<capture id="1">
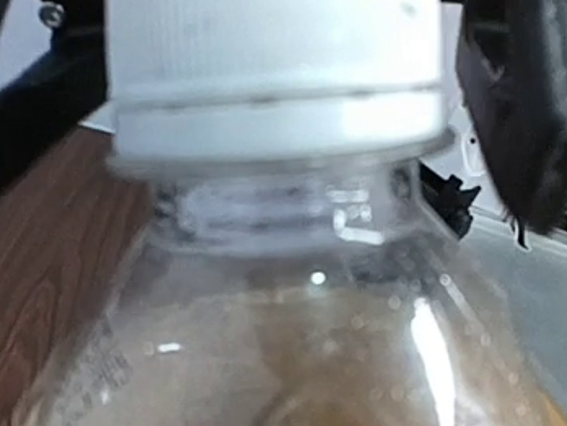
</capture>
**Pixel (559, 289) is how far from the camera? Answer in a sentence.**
Pixel (559, 289) sits about 68.4 centimeters away.

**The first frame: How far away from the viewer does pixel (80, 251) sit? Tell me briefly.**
Close to 46.5 centimeters.

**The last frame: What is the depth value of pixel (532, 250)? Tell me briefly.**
Somewhere near 74.1 centimeters.

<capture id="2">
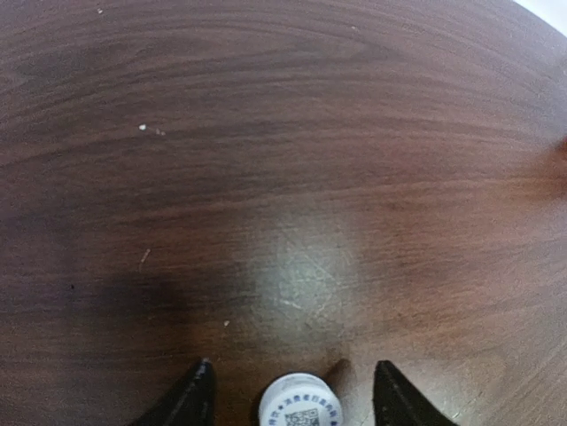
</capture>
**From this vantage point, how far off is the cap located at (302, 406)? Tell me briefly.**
Close to 8.9 centimeters.

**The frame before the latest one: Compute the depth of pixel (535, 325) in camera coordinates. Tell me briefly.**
Roughly 59.7 centimeters from the viewpoint.

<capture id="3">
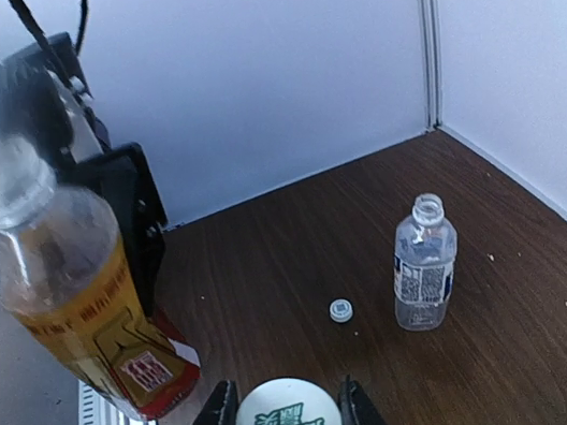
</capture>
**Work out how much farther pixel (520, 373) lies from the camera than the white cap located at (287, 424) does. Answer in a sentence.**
It's 26.5 centimeters deeper.

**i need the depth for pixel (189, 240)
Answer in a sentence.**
I'd estimate 67.0 centimeters.

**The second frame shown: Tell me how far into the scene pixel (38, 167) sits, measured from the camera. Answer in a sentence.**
The camera is 10.2 centimeters from pixel (38, 167).

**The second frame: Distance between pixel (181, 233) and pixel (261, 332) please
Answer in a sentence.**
I'd say 4.8 centimeters.

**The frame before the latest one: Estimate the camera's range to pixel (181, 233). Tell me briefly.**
Estimated at 10.9 centimeters.

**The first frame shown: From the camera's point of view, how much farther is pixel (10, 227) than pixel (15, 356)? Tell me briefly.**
Close to 9.9 centimeters.

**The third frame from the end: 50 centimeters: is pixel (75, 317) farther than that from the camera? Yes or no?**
No.

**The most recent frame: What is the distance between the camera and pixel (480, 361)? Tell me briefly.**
Depth: 37.7 centimeters.

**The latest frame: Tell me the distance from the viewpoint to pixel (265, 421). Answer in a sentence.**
That's 8.3 centimeters.

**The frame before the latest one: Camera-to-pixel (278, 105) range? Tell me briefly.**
Around 13.4 centimeters.

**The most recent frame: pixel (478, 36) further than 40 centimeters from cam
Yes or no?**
Yes.

